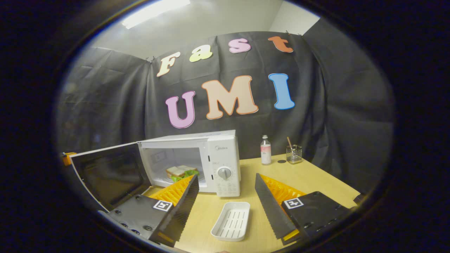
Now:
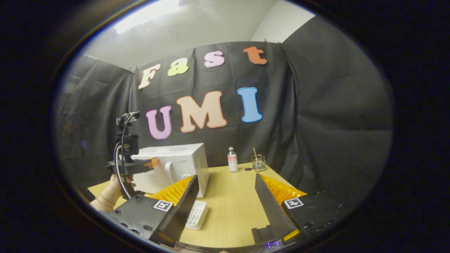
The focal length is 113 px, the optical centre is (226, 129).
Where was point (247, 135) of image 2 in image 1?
[279, 124]
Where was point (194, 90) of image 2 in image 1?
[221, 74]
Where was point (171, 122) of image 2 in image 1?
[195, 108]
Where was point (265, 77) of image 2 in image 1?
[294, 64]
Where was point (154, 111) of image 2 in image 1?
[176, 97]
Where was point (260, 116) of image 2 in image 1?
[293, 104]
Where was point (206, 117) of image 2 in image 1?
[235, 103]
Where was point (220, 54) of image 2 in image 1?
[245, 41]
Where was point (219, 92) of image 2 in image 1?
[249, 77]
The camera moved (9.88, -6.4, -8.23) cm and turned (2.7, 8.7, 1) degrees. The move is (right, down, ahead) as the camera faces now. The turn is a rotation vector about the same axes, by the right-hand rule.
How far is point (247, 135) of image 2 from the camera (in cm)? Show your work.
Match in image 1: (279, 124)
Lens distortion: too large to triangulate
Depth ≈ 85.2 cm
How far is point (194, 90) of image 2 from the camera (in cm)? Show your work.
Match in image 1: (221, 74)
Lens distortion: too large to triangulate
Depth ≈ 85.0 cm
